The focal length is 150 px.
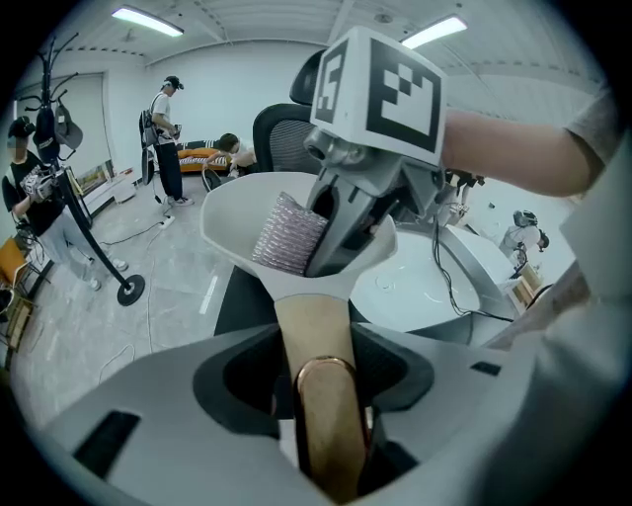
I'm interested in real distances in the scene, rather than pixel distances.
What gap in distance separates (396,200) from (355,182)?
3.4 cm

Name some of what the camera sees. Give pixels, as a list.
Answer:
- pan (232, 226)

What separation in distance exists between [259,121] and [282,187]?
0.169 meters

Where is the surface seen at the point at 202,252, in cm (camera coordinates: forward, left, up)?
(115.5, 102.0, -0.7)

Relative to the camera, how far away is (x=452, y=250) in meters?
0.428

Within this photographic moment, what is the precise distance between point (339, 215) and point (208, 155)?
3404mm

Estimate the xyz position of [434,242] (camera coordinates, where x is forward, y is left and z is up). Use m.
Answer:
(0.449, -0.426, 0.033)

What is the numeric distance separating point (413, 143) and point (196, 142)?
4068 mm

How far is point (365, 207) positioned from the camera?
0.312 ft

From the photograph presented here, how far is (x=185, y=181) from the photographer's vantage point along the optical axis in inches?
82.17

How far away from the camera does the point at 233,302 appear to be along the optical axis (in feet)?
0.602

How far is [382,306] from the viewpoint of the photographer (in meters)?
0.241

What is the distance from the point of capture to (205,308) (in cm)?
84.8

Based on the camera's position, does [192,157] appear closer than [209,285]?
No

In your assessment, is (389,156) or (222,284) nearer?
(389,156)

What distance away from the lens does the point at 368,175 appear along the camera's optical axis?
0.089 meters

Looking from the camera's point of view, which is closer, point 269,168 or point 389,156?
point 389,156

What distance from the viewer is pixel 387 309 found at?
23.9 centimetres
